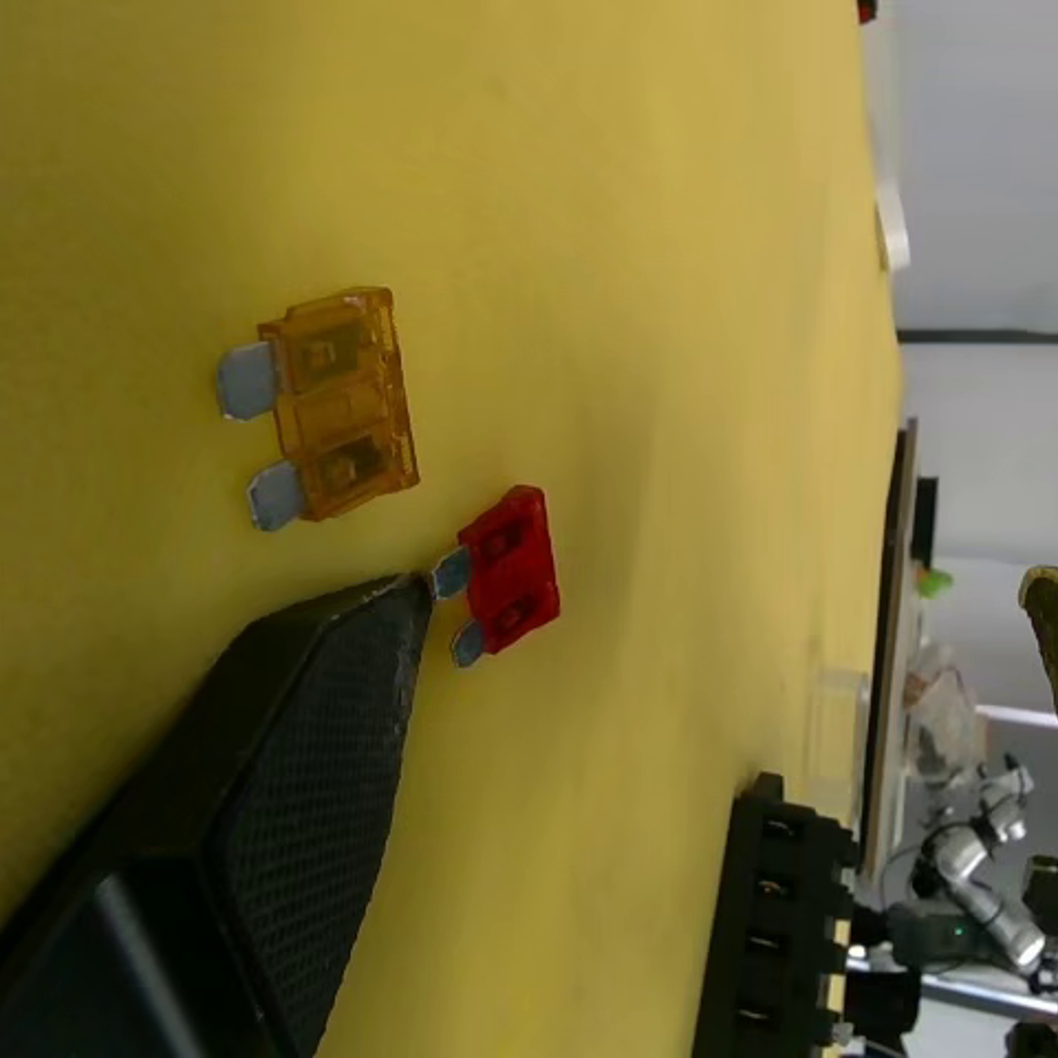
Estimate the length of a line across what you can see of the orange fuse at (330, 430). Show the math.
True span ~ 2.0 cm
Edges: (291, 306), (355, 508)
Span in pixels = sqrt((355 - 291)**2 + (508 - 306)**2) = 212 px
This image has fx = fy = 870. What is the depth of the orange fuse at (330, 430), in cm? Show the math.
Distance = focal length * true span / span in pixels = 870 * 2.0 / 212 = 8.2 cm
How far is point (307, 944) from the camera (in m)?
0.066
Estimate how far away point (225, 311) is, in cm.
7.4
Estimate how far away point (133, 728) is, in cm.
6.6
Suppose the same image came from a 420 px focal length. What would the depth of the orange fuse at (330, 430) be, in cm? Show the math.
Distance = focal length * true span / span in pixels = 420 * 2.0 / 212 = 4.0 cm
